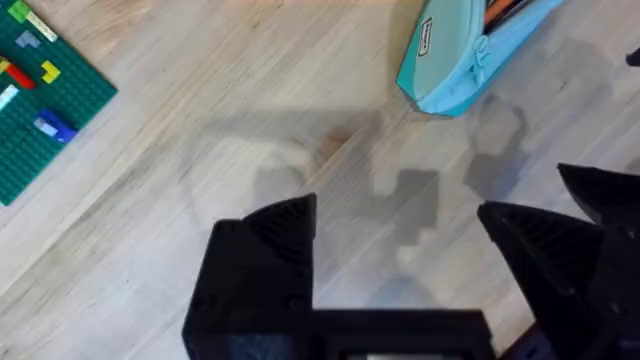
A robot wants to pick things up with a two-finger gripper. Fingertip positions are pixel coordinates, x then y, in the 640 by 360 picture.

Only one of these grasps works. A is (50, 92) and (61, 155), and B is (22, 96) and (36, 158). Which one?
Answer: A

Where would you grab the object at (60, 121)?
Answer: [[42, 136], [70, 110]]

